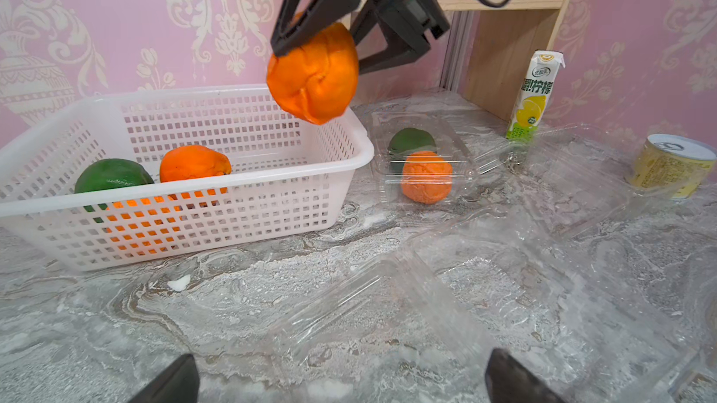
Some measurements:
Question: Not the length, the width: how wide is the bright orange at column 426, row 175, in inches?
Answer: 2.4 in, roughly.

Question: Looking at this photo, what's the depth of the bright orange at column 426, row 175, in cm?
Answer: Approximately 36.6 cm.

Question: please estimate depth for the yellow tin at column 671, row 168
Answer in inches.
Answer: 15.8 in from the camera.

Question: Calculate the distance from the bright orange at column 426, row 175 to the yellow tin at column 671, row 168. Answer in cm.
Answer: Looks like 34.7 cm.

